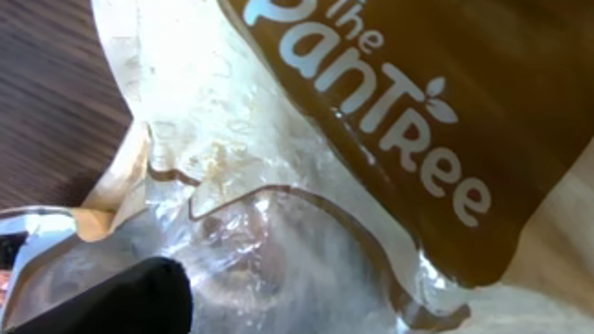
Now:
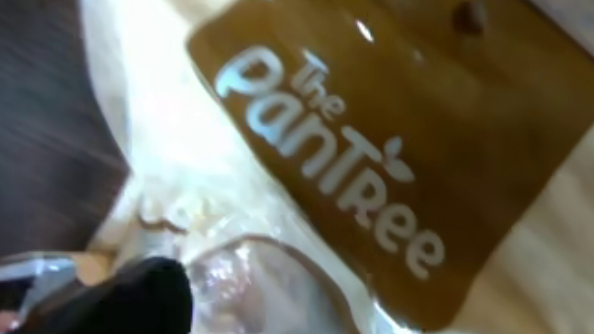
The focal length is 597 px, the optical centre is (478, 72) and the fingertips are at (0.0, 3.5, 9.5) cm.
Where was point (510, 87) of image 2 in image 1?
[559, 26]
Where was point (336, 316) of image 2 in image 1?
[372, 269]
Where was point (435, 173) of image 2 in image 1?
[480, 115]
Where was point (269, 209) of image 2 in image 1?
[295, 154]
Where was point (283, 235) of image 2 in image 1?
[310, 184]
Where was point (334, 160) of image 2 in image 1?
[374, 98]
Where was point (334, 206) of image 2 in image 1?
[376, 146]
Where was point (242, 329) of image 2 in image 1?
[260, 285]
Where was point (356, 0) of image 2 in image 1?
out of view
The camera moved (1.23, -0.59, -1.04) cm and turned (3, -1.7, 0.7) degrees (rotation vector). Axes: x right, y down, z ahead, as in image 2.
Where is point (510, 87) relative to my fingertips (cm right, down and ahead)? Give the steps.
In image 1: (559, 26)
Lens distortion: small
Without the rotation = (559, 26) rotated by (-3, 1.7, -0.7) degrees = (576, 56)
Parallax in x = 576 − 510 = 66 px
Pixels from centre = 576 − 478 = 98 px
Depth = (focal length × move right − pixels from centre × move ahead) ÷ parallax = (597 × 1.23 − 98 × (-1.04)) ÷ 66 = (734.31 − (-101.92)) ÷ 66 = 836.23 ÷ 66 = 12.7 cm
Right of the camera = (x − centre x) × depth ÷ focal length = (510 − 478) × 12.7 ÷ 597 = 0.7 cm
Down from the camera = (y − centre y) × depth ÷ focal length = (87 − 72) × 12.7 ÷ 597 = 0.3 cm
Offset = (right, down, depth) − fingertips = (0.7, 0.3, 12.7) − (0.0, 3.5, 9.5) = (0.7, -3.2, 3.2) cm
Between the fingers? no
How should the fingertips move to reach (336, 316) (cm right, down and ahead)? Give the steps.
In image 1: (372, 269)
Lens distortion: small
Without the rotation = (372, 269) rotated by (-3, 1.7, -0.7) degrees = (391, 304)
Parallax in x = 391 − 336 = 55 px
Pixels from centre = 391 − 478 = -87 px
Depth = (focal length × move right − pixels from centre × move ahead) ÷ parallax = (597 × 1.23 − (-87) × (-1.04)) ÷ 55 = (734.31 − 90.48) ÷ 55 = 643.83 ÷ 55 = 11.7 cm
Right of the camera = (x − centre x) × depth ÷ focal length = (336 − 478) × 11.7 ÷ 597 = -2.8 cm
Down from the camera = (y − centre y) × depth ÷ focal length = (316 − 72) × 11.7 ÷ 597 = 4.8 cm
Offset = (right, down, depth) − fingertips = (-2.8, 4.8, 11.7) − (0.0, 3.5, 9.5) = (-2.8, 1.3, 2.2) cm
Between the fingers? no
